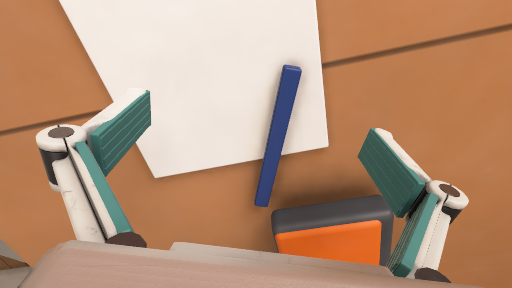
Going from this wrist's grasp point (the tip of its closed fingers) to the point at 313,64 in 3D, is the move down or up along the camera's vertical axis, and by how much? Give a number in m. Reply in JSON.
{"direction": "up", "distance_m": 0.048}

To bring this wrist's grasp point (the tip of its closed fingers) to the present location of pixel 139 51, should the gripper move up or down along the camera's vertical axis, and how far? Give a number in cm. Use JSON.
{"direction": "up", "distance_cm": 5.6}

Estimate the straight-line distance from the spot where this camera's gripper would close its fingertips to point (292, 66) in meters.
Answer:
0.053

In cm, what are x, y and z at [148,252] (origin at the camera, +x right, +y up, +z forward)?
(-2.1, -2.1, 5.0)

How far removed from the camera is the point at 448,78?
0.664 feet

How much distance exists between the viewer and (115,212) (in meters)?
0.078

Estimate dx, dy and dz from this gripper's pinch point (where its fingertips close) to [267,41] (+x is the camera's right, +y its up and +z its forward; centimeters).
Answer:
(0.5, 6.2, 1.3)

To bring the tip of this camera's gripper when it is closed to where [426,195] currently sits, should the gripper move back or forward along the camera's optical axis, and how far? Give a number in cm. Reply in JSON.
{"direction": "back", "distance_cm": 5.4}

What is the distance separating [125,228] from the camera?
73 millimetres

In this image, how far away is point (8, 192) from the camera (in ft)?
0.873

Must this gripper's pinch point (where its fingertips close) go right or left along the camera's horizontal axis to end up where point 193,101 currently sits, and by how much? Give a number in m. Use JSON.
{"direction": "left", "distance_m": 0.055}

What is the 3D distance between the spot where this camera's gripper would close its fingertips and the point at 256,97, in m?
0.043

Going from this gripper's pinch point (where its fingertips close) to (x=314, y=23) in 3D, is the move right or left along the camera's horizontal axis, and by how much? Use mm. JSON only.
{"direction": "right", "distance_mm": 37}

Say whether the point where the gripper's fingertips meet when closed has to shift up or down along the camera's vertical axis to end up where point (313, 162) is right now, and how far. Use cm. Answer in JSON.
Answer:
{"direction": "down", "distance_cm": 3.0}

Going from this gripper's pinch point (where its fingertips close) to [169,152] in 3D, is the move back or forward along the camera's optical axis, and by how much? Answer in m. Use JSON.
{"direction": "forward", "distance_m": 0.063}

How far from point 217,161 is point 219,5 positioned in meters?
0.129

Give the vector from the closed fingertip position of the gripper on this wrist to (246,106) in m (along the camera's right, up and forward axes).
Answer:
(-0.011, 0.018, 0.039)

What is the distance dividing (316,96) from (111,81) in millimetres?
163

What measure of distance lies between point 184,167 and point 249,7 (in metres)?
0.149

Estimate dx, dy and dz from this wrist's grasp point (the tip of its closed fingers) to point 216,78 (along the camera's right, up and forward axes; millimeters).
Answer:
(-34, 38, 27)
